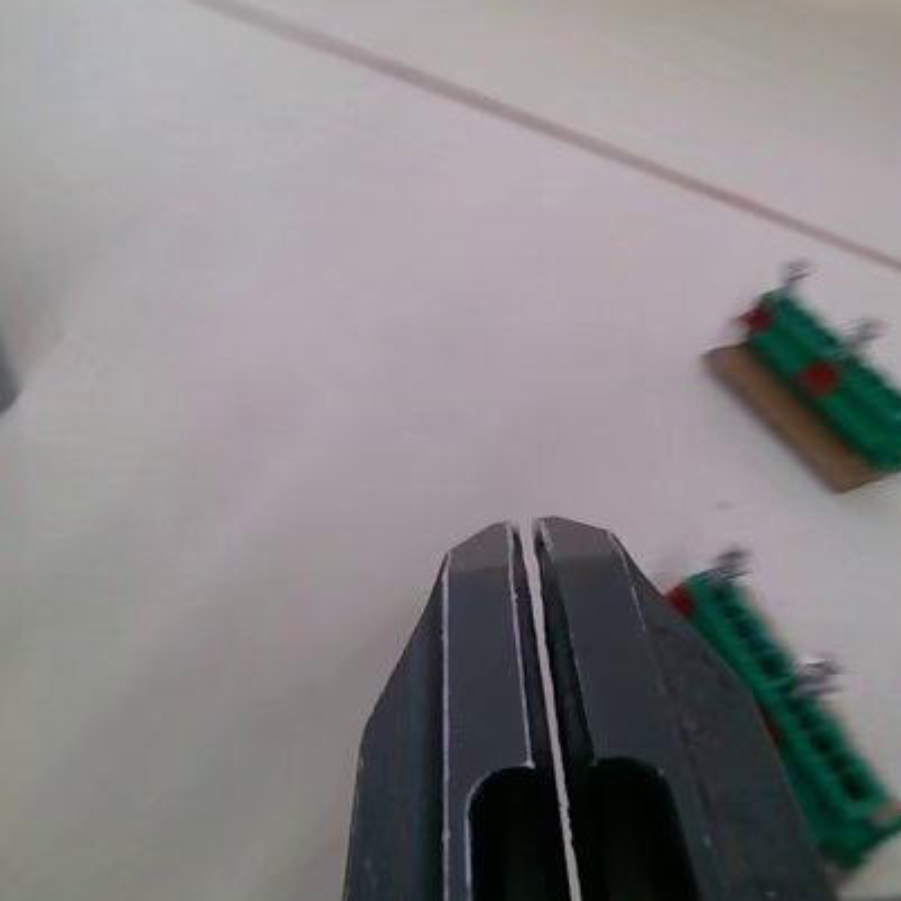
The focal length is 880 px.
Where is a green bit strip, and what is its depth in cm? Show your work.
Position in the image: (794, 711)
Edges: (715, 562), (877, 846)
Size in the image = sqrt((877 - 715)^2 + (846 - 562)^2) = 327 px
Physical size ≈ 4.5 cm
Depth = focal length * physical size / size in the image = 880 * 4.5 / 327 = 12.1 cm
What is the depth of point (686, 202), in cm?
23.4
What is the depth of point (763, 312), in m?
0.185
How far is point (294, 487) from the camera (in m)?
0.150
